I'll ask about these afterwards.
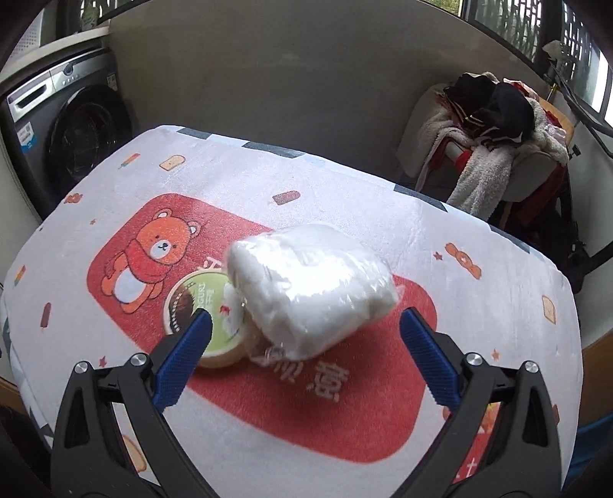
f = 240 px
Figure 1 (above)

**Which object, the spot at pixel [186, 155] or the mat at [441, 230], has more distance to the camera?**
spot at pixel [186, 155]

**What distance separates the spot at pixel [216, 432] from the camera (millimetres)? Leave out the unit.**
124

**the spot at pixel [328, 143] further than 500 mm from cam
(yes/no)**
yes

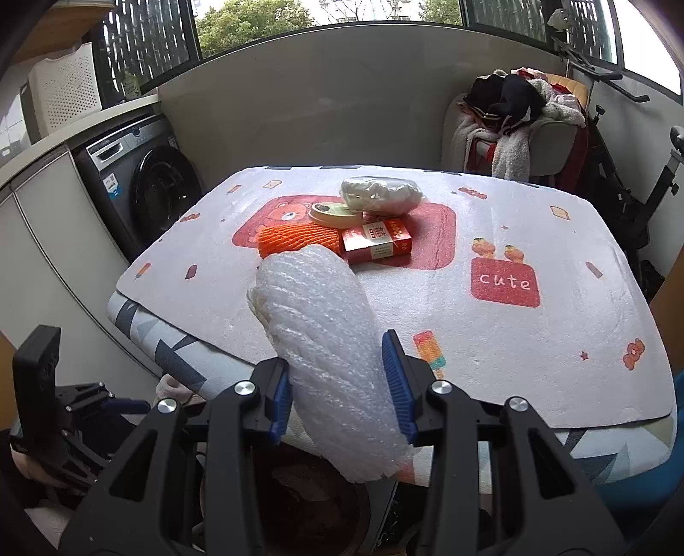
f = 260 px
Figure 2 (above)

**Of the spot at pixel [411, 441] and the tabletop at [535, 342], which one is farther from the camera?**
tabletop at [535, 342]

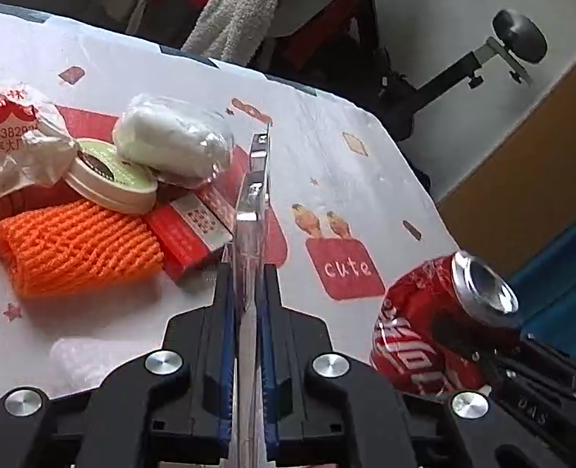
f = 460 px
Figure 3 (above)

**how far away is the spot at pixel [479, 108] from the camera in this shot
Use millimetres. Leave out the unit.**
1487

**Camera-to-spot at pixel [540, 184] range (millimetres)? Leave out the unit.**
1038

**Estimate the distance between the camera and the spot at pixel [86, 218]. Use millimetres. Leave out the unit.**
297

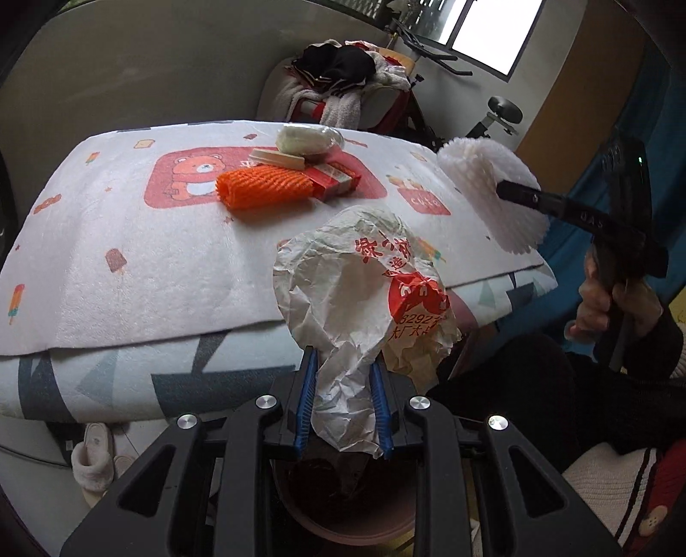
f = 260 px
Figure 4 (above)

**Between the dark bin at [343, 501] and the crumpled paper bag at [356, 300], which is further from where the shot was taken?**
dark bin

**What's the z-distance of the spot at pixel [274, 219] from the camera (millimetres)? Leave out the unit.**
302

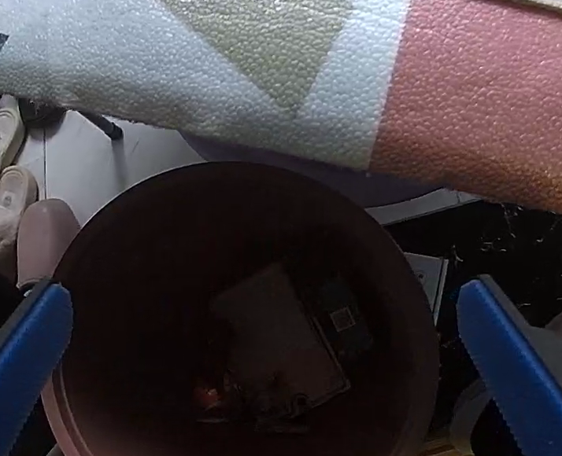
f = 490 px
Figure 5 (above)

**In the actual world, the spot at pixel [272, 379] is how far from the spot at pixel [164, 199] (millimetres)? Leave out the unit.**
248

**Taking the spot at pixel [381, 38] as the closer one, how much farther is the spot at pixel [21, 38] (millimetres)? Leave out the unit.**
31

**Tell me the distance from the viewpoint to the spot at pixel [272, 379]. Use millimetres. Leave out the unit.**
479

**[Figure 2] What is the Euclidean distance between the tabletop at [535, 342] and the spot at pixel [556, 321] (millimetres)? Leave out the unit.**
47

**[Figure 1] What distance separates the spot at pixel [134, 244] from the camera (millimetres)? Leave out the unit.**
227

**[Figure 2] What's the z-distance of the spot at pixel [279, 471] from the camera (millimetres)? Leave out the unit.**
401

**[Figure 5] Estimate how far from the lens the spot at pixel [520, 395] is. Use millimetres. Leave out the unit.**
85

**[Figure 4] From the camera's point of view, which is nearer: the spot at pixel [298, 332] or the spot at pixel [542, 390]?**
spot at pixel [298, 332]

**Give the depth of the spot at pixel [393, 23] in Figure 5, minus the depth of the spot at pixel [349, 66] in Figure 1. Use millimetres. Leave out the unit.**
-603

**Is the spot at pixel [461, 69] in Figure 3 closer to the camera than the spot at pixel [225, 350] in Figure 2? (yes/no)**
no

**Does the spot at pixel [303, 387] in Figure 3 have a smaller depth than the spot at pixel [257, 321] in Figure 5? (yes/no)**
yes

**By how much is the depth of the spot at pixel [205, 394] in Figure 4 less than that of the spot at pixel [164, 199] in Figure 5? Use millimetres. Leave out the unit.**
147

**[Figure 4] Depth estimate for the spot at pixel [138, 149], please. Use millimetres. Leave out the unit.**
328

